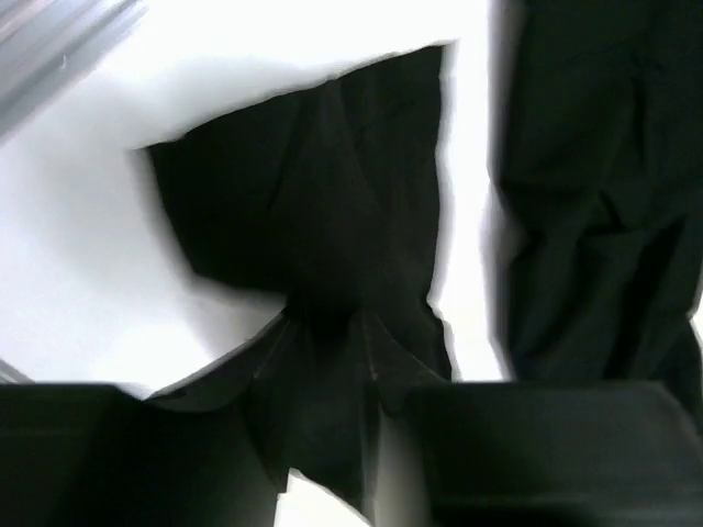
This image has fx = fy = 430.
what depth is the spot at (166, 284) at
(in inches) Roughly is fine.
Somewhere near 12 in.
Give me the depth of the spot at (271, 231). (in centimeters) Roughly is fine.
Estimated at 24 cm.
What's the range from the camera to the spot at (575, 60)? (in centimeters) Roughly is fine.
Its depth is about 29 cm.
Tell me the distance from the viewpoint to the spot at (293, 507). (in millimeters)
Somewhere near 422 mm.
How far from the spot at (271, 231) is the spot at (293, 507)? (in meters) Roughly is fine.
0.31 m
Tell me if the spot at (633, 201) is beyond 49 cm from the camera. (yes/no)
no
